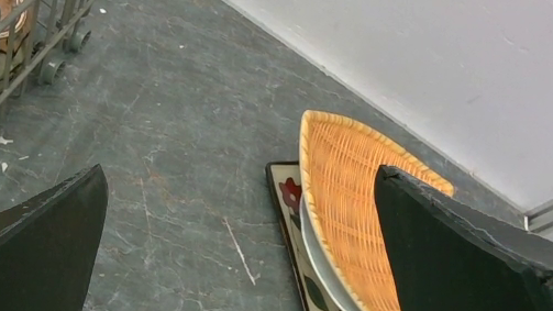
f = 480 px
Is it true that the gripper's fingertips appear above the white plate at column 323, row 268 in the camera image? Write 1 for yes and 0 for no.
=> 1.
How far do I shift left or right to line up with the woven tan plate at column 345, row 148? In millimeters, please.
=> 105 millimeters to the right, roughly.
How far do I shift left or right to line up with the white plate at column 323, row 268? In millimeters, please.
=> 70 millimeters to the right, roughly.
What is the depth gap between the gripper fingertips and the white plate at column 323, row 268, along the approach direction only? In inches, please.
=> 3.1 inches along the approach axis.
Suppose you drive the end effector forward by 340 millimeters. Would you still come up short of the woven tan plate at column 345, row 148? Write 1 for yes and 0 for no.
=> 0
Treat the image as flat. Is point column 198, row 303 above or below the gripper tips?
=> In the image, point column 198, row 303 is below the gripper tips.
